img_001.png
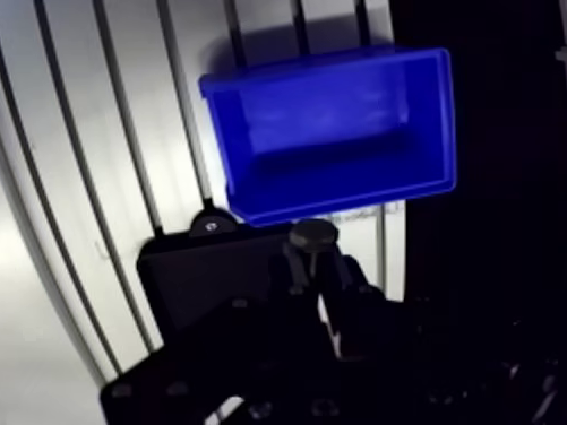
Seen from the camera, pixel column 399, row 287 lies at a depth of 42.4cm.
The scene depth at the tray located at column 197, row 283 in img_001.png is 39.7cm.
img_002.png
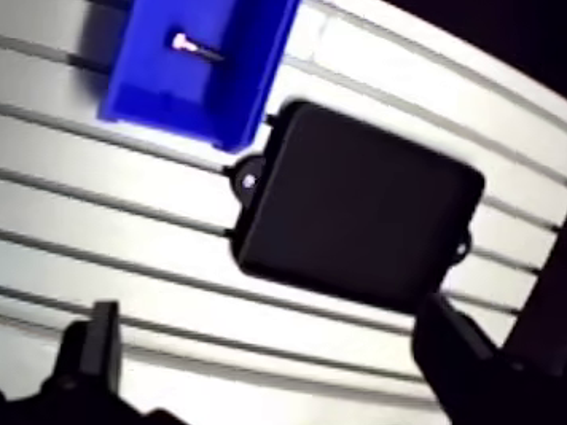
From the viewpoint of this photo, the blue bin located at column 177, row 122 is 42.7cm away.
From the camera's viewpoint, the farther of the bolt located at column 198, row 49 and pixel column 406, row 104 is pixel column 406, row 104.
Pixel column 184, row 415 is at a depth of 54.4cm.
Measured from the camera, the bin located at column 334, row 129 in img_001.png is 35.0cm away.
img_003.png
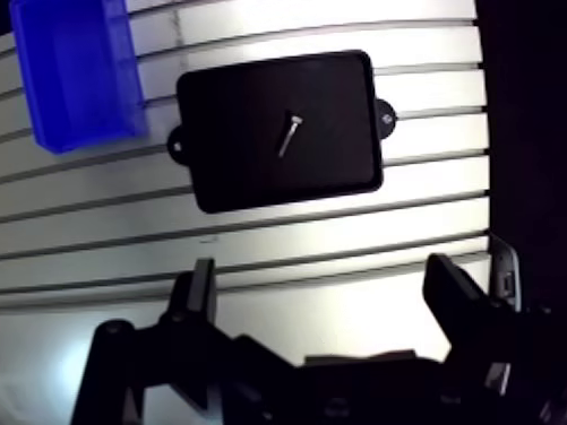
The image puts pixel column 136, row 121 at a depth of 40.1cm.
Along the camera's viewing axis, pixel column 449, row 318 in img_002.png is 15.7cm out.
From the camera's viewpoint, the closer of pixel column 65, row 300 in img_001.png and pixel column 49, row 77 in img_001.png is pixel column 49, row 77 in img_001.png.
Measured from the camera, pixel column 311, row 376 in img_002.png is 58.1cm away.
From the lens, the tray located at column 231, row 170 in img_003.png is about 45.5cm away.
